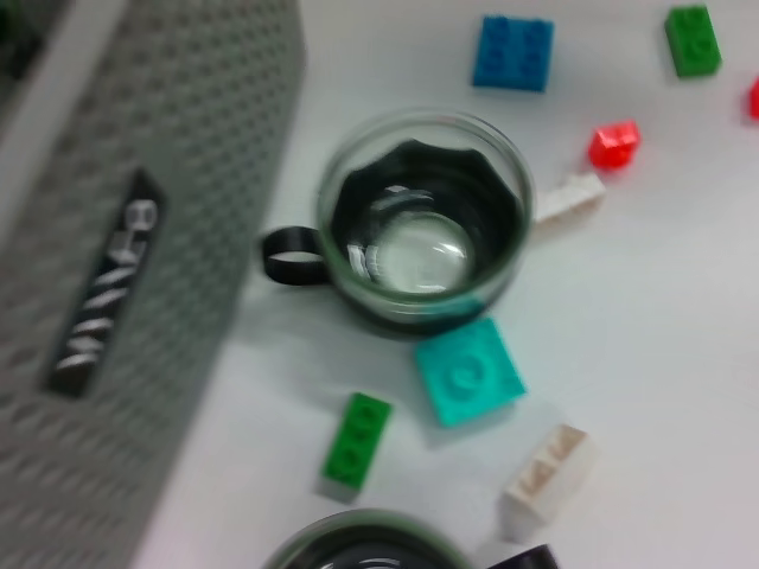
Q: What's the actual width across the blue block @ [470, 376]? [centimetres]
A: 3.1 centimetres
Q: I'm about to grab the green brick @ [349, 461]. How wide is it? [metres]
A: 0.014 metres
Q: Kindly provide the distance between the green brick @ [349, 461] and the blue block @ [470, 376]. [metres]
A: 0.053 metres
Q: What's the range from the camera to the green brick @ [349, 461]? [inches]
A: 10.0 inches
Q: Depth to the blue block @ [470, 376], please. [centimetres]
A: 26.0 centimetres
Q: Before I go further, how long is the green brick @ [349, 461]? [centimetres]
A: 3.1 centimetres
